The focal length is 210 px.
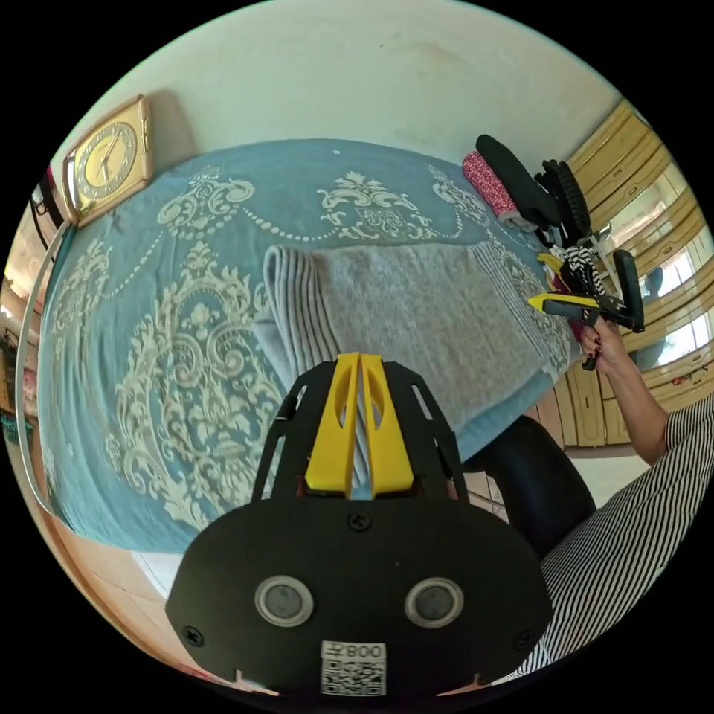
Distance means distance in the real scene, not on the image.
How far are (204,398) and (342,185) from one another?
579 mm

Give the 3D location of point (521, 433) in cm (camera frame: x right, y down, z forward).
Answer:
(36.2, 15.5, 36.5)

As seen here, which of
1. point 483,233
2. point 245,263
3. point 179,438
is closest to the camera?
point 179,438

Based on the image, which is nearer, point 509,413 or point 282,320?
point 282,320

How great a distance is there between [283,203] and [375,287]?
0.313 meters

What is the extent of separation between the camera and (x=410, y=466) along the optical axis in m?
0.066

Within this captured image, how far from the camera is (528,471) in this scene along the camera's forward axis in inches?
12.22

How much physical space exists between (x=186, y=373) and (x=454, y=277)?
52.3 cm

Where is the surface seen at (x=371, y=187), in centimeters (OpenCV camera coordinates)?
(3.4, -48.7, 45.8)

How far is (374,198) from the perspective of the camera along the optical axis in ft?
1.469

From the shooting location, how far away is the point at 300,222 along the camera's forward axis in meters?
0.371

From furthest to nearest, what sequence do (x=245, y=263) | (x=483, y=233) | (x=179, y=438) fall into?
1. (x=483, y=233)
2. (x=245, y=263)
3. (x=179, y=438)

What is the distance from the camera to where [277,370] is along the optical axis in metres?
0.279

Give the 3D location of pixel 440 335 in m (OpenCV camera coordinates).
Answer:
(0.143, -0.049, 0.347)

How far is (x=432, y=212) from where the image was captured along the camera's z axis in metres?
0.495

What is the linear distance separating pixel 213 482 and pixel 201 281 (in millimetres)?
330

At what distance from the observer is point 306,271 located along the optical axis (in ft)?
1.011

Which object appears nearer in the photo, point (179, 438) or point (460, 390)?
point (179, 438)

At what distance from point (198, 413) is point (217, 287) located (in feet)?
0.694

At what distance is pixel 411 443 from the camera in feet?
0.240

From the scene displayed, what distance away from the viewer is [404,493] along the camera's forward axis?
62 millimetres

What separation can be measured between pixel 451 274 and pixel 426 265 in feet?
0.197
